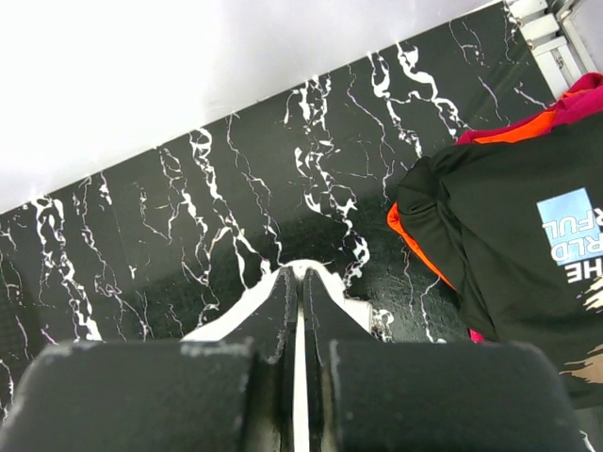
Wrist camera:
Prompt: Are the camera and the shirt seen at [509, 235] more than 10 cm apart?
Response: Yes

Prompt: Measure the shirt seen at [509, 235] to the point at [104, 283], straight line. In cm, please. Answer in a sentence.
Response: The 3D distance between the shirt seen at [509, 235] and the point at [104, 283] comes to 42.4 cm.

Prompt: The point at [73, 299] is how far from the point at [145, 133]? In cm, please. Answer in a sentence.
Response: The estimated distance from the point at [73, 299] to the point at [145, 133] is 21.7 cm.

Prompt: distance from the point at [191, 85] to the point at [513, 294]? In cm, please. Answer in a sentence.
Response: The direct distance between the point at [191, 85] and the point at [513, 294] works out to 33.7 cm.

